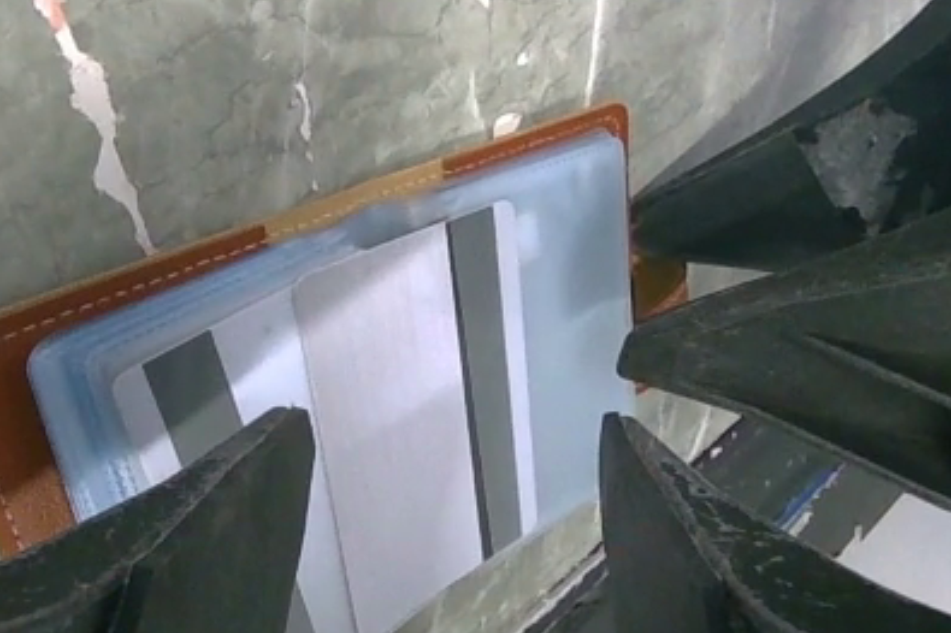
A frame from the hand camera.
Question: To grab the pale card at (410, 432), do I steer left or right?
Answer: left

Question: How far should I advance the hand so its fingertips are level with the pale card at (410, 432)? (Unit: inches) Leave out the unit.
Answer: 1.0

